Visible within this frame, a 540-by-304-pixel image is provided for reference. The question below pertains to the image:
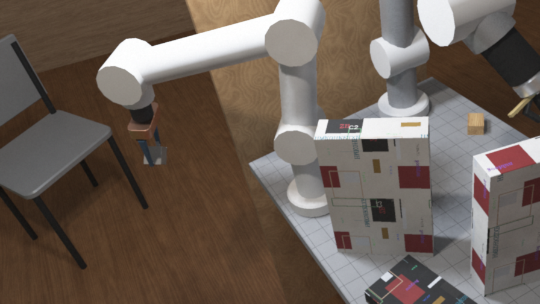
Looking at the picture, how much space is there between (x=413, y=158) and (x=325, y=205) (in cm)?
32.1

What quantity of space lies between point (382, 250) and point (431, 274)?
0.117 m

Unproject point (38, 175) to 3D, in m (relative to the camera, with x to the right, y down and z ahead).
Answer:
(-0.896, 0.090, 2.086)

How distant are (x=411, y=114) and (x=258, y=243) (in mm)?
1040

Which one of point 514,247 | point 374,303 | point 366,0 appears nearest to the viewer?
point 514,247

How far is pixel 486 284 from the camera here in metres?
0.941

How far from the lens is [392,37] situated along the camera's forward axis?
1245 millimetres

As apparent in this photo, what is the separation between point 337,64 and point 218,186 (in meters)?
1.249

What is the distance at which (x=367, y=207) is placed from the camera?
100.4cm

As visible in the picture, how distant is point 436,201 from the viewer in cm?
115.8

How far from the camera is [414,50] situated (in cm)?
126.4

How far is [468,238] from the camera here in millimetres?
1067

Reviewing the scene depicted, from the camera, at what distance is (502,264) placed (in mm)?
915

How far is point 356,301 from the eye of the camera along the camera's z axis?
1.014 metres

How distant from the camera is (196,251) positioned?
2.230 m

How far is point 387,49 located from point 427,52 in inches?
3.99

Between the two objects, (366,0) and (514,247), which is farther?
(366,0)

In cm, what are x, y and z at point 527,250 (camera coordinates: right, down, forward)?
(43.2, 16.5, 90.5)

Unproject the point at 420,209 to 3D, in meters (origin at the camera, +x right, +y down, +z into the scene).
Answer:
(0.271, 0.103, 0.973)

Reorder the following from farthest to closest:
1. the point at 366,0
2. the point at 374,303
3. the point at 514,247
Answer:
1. the point at 366,0
2. the point at 374,303
3. the point at 514,247

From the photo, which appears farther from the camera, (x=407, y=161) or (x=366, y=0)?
(x=366, y=0)

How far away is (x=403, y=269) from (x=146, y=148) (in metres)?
0.594
